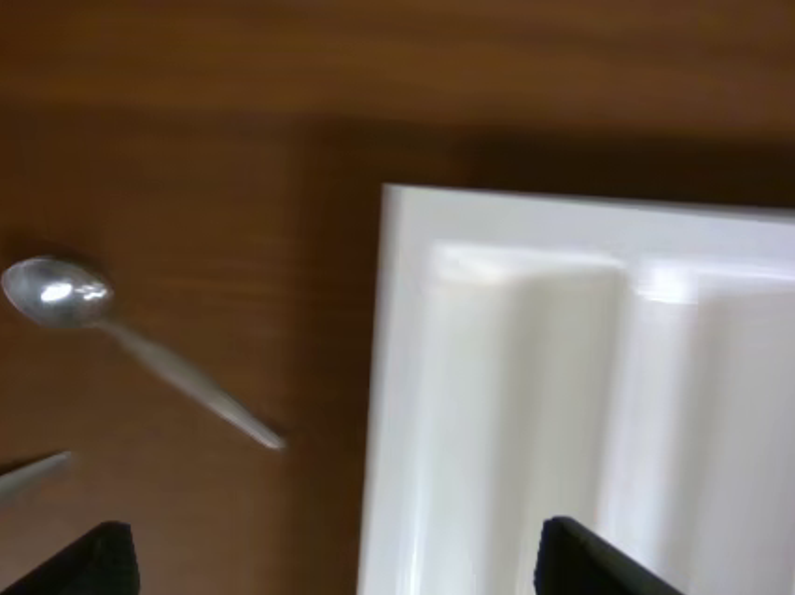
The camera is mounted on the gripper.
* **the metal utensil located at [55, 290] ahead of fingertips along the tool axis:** 0.179 m
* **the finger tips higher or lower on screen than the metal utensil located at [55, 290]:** lower
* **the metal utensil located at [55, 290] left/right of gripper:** left
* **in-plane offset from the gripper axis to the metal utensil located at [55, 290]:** left: 0.127 m, then down: 0.027 m
